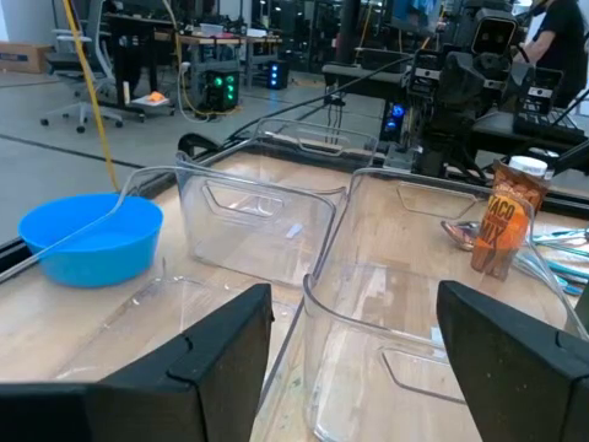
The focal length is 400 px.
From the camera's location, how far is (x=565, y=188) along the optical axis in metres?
0.702

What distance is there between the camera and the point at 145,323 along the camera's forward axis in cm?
32.3

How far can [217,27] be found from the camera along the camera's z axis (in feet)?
11.775

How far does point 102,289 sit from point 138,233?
72 millimetres

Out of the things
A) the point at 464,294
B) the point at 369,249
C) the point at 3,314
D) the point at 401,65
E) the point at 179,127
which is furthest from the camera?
the point at 179,127

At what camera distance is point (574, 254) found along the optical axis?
508mm

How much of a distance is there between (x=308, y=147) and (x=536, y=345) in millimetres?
731

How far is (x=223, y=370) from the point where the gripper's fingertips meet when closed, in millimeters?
49

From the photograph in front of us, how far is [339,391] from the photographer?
277 mm

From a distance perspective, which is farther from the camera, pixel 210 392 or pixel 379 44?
pixel 379 44

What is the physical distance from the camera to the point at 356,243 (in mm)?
487

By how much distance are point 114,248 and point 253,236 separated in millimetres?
127

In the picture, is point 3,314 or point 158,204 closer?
point 3,314

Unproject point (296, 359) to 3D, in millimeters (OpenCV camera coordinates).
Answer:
(2, 105, 301)

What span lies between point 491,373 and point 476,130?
0.935 metres

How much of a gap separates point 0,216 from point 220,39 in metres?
2.300

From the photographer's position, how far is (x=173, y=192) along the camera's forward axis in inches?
22.69

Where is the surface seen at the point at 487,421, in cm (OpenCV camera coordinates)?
(3.9, 4.1, 7.8)

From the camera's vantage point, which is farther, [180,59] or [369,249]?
[180,59]

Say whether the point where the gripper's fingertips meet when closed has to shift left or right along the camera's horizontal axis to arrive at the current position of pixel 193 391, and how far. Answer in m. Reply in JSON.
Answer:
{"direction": "left", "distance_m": 0.030}

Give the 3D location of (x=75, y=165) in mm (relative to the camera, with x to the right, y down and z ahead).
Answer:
(-1386, -354, 2582)

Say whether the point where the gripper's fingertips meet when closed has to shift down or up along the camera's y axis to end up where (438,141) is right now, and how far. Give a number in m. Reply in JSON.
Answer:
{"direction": "up", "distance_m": 0.156}

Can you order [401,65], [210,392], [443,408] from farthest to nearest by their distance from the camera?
[401,65] > [443,408] > [210,392]

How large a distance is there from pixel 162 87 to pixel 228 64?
0.652 meters

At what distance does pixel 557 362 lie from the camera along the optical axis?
0.194 feet

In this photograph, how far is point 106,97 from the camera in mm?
3571

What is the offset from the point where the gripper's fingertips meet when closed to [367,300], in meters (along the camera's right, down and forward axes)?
(0.055, 0.057, 0.274)
